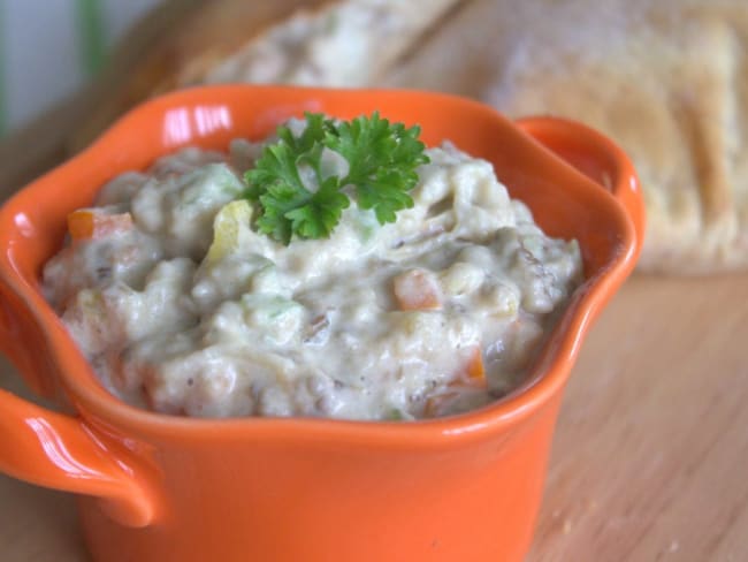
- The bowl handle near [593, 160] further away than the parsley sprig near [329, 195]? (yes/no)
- Yes
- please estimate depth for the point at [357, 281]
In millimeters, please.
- It's about 248 mm away.
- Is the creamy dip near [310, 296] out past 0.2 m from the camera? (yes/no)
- Yes
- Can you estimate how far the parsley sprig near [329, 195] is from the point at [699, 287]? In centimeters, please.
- Approximately 12.5 cm.
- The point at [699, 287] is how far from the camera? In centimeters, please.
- Close to 34.8 cm.
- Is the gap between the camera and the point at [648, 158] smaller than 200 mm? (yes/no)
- No
